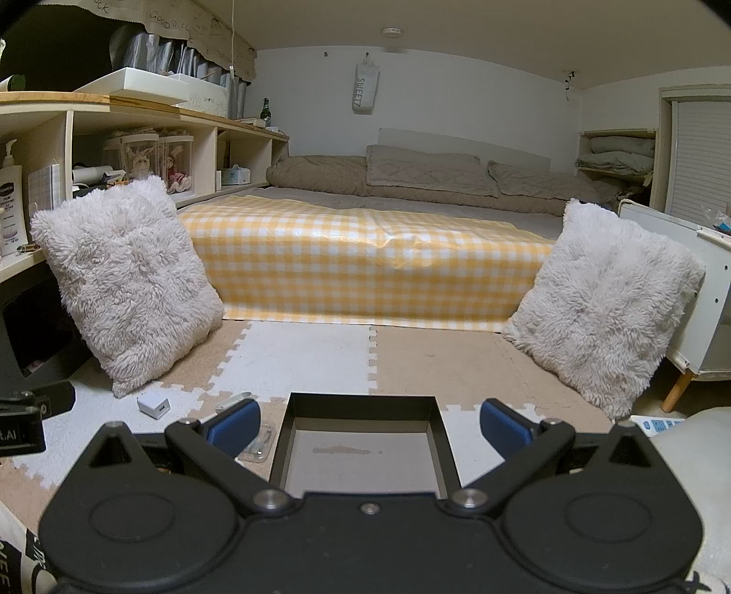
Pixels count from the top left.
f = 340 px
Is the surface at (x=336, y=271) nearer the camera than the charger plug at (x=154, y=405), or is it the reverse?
the charger plug at (x=154, y=405)
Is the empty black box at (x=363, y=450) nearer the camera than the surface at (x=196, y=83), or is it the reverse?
the empty black box at (x=363, y=450)
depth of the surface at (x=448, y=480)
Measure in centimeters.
35.1 centimeters
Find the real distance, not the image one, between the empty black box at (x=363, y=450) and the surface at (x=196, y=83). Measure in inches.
42.5 inches
